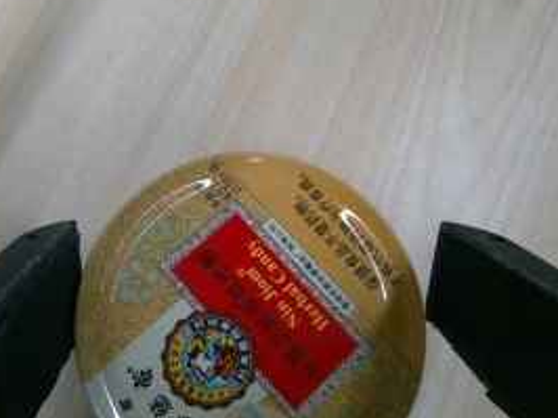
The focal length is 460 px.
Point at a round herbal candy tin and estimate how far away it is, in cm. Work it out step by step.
Location: (250, 328)
Edge pixels: (79, 308), (423, 315)
Span in the image = √((423 - 79)² + (315 - 308)²) = 344 px
Real span ≈ 6.8 cm
Depth = focal length × real span / span in the image = 460 × 6.8 / 344 = 9.1 cm
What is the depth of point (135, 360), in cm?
8.6
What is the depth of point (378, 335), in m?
0.090
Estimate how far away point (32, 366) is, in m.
0.071
